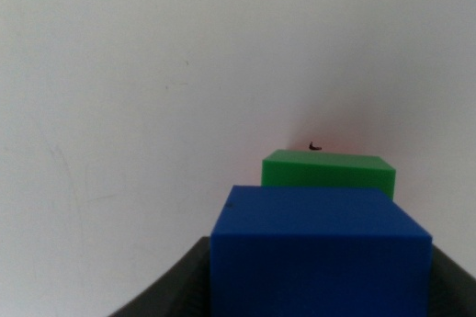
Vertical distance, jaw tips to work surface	13 centimetres.
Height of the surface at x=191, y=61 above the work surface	0 centimetres.
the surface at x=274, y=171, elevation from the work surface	8 centimetres.
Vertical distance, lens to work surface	25 centimetres.
